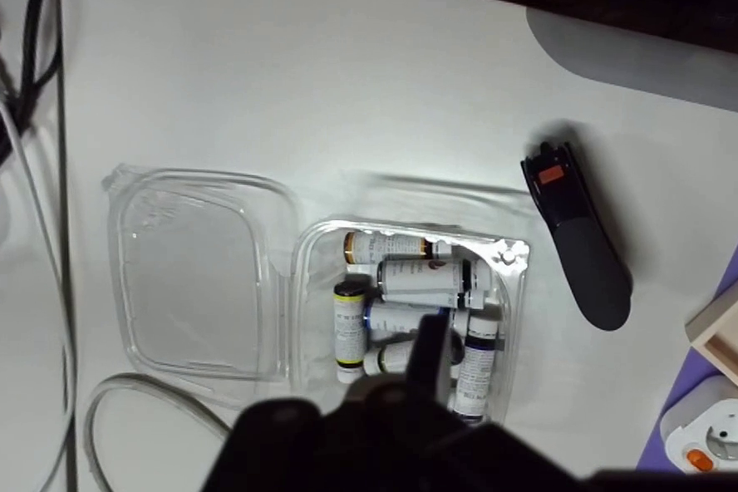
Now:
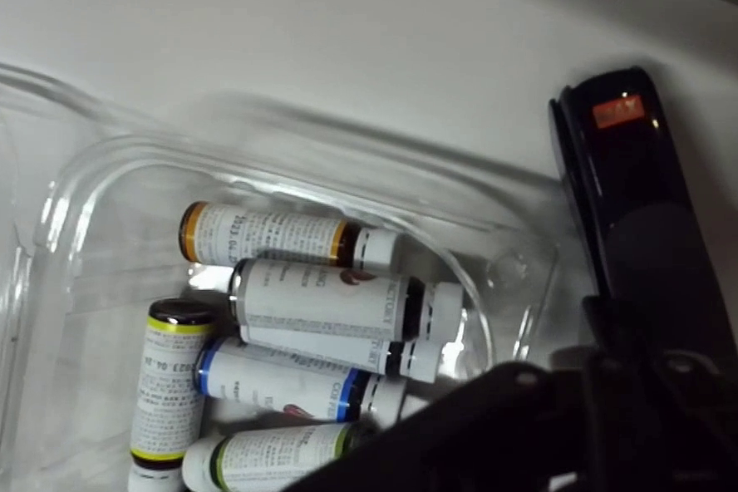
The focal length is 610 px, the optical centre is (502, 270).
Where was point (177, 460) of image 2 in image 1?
[360, 362]
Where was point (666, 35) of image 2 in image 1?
[582, 108]
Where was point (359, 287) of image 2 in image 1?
[438, 269]
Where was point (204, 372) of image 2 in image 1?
[367, 318]
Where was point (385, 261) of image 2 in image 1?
[449, 252]
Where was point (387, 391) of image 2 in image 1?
[460, 316]
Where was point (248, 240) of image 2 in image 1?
[379, 251]
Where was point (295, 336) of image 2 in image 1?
[411, 295]
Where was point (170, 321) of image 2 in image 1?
[345, 295]
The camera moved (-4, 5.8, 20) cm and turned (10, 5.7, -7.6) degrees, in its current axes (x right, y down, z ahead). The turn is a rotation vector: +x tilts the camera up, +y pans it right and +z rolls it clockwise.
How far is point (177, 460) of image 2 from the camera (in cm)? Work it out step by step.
Match in image 1: (360, 362)
Lens distortion: small
Corrected for the turn = (360, 362) rotated by (-10, -5.7, 7.6) degrees = (268, 454)
Parallax in x = 268 - 177 = 91 px
Pixels from centre = 268 - 502 = -234 px
Depth = (focal length · move right - pixels from centre · move ahead) / parallax = (610 · (-4) - (-234) · 20) / 91 = (-2440 - (-4680)) / 91 = 2240 / 91 = 24.6 cm
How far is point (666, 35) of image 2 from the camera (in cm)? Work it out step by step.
Match in image 1: (582, 108)
Lens distortion: small
Corrected for the turn = (582, 108) rotated by (-10, -5.7, 7.6) degrees = (532, 226)
Parallax in y = 226 - 35 = 191 px
Pixels from centre = 226 - 270 = -44 px
Depth = (focal length · move down - pixels from centre · move ahead) / parallax = (610 · 5.8 - (-44) · 20) / 191 = (3538 - (-880)) / 191 = 4418 / 191 = 23.1 cm
